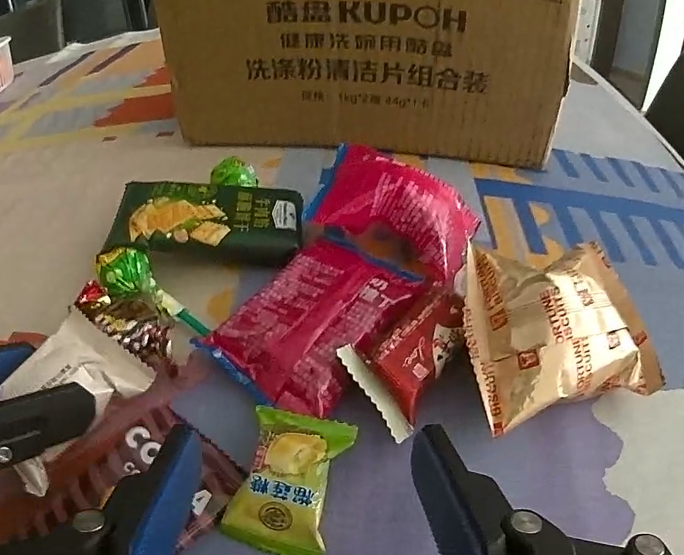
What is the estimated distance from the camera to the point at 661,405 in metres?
0.142

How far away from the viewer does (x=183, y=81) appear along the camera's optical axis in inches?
9.49

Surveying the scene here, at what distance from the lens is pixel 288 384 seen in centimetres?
13.9

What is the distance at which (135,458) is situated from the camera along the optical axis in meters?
0.124

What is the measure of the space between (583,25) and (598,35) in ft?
0.451

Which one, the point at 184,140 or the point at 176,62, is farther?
the point at 184,140

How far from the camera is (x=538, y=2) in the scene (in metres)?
0.180

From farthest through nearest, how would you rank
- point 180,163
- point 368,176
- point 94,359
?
point 180,163
point 368,176
point 94,359

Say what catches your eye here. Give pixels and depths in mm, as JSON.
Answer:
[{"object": "gold biscuit bag", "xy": [556, 335], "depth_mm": 126}, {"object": "green cracker pack", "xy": [204, 220], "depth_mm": 184}, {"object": "cardboard box", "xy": [366, 34], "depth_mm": 211}, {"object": "green durian candy", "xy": [289, 485], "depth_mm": 113}]

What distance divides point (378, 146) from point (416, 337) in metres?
0.153

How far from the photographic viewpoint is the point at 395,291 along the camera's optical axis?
165mm

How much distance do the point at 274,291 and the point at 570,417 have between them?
118mm

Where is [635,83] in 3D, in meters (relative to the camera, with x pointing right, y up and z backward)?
(2.142, 1.441, -2.554)

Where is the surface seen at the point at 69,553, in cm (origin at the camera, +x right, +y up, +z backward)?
(-4.7, -4.8, -5.8)

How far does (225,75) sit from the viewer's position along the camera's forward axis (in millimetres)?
236

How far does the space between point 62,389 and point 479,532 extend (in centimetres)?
11.8

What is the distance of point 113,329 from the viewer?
0.146m

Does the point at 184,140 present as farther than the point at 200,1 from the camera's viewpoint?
Yes
